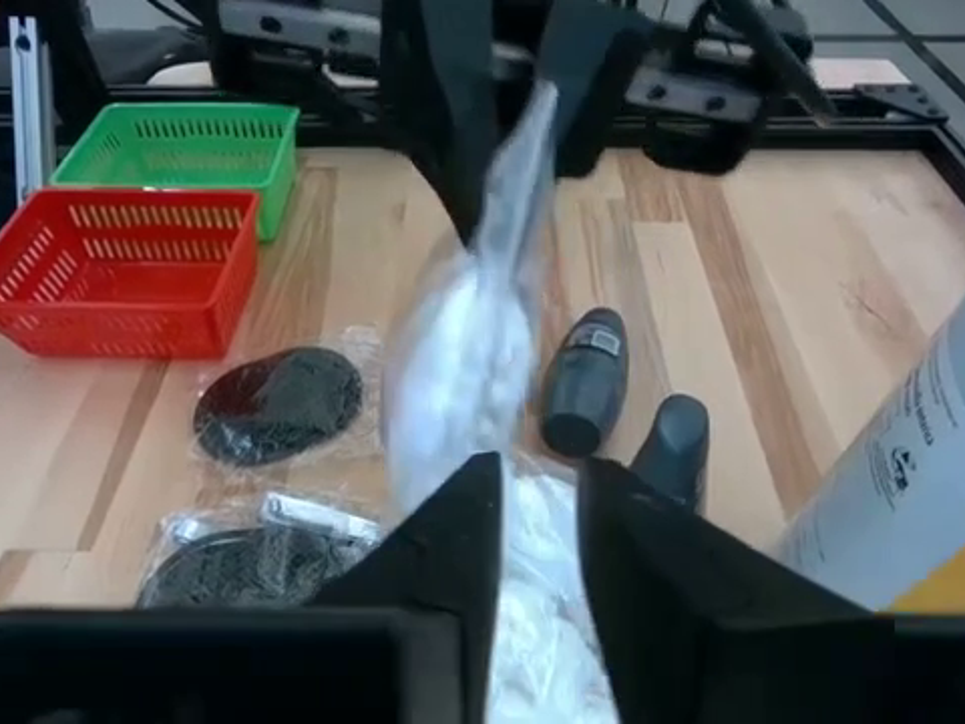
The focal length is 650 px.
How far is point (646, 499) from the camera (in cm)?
8.6
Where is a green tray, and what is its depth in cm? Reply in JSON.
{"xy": [151, 143], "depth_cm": 51.6}
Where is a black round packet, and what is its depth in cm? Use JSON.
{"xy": [282, 403], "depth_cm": 38.1}
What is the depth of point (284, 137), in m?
0.48
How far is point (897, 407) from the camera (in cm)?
19.0
